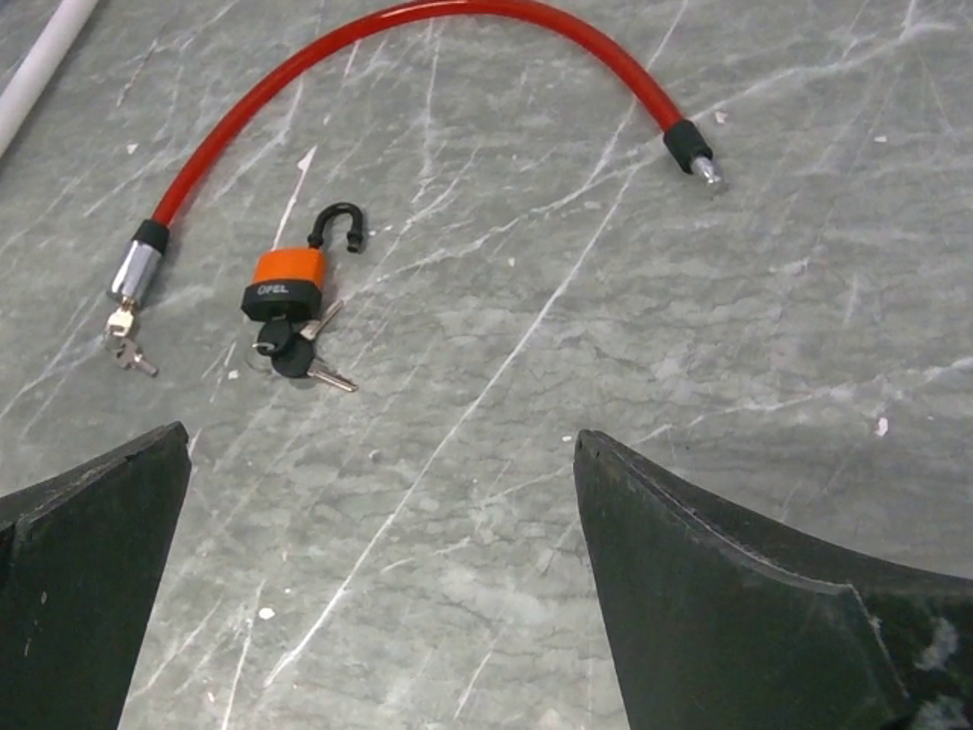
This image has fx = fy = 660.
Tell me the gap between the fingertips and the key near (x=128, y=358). About 335 mm from the key near (x=128, y=358).
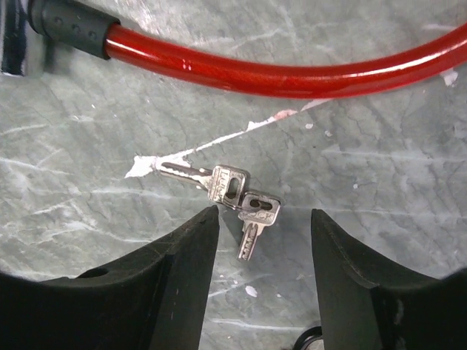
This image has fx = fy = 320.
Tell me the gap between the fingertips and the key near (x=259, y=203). About 7 mm from the key near (x=259, y=203).
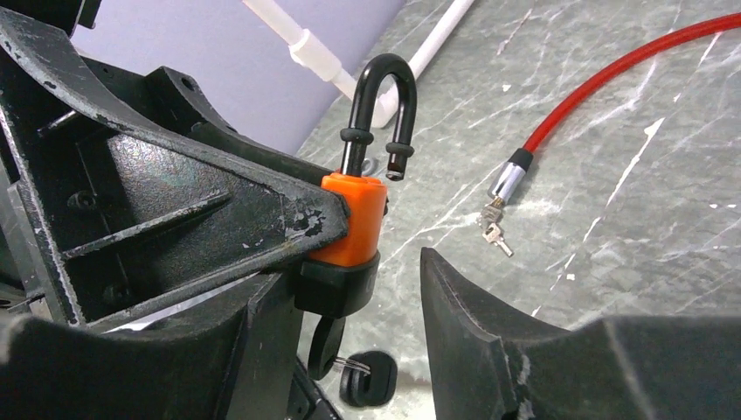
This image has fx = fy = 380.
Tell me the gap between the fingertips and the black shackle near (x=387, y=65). About 71 mm from the black shackle near (x=387, y=65).
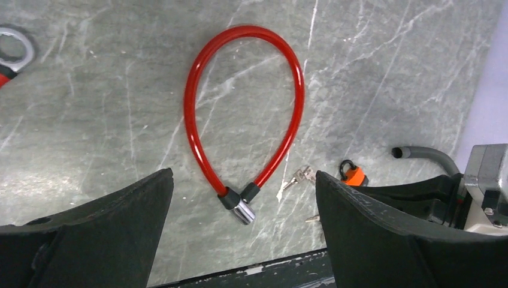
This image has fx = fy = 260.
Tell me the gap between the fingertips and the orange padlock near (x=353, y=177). About 353 mm from the orange padlock near (x=353, y=177).
